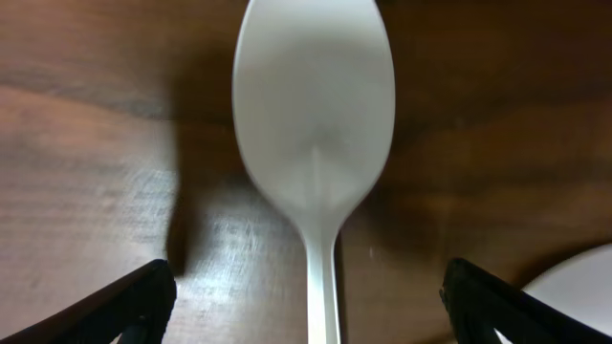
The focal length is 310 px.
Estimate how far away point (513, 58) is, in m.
0.080
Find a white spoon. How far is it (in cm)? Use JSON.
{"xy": [316, 86], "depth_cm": 7.6}
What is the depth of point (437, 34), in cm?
7.7
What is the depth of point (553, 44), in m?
0.079
